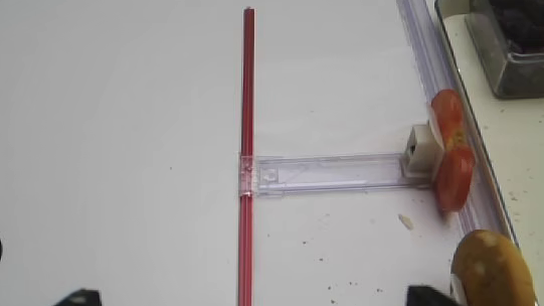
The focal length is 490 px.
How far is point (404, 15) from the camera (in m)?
0.502
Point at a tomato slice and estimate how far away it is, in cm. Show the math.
Position in the image: (454, 178)
Edges: (446, 211), (460, 145)
Size in pixels = √((460 - 446)² + (211 - 145)²) = 67 px
Physical size ≈ 4.7 cm
Distance = focal length · physical size / size in pixels = 490 · 4.7 / 67 = 34.4 cm
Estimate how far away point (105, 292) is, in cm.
36.3
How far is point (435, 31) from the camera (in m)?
0.483
